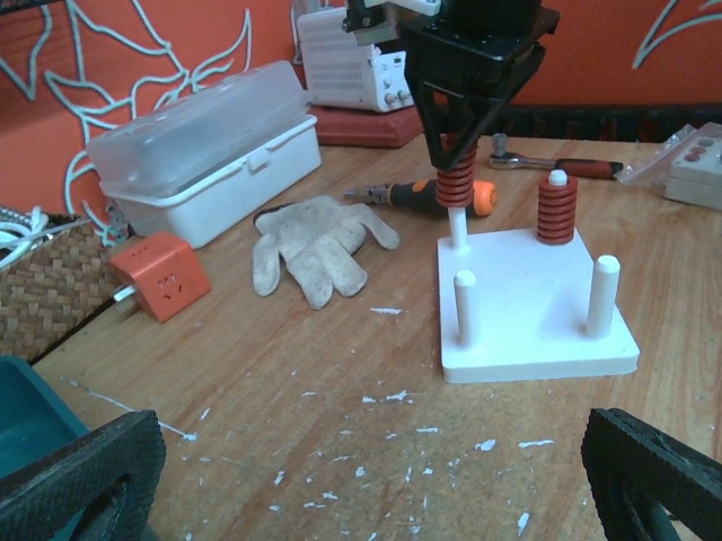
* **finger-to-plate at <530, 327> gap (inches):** 9
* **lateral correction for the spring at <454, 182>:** right
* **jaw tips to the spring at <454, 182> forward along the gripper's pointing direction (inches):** 10
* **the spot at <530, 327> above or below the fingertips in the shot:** above
